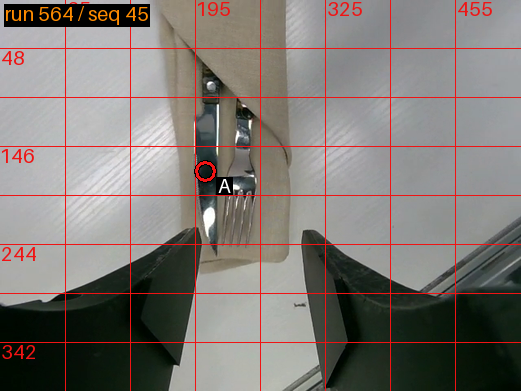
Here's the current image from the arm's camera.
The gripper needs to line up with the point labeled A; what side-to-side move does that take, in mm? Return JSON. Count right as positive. {"right_mm": -38}
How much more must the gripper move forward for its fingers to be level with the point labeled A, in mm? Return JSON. {"value_mm": 90}
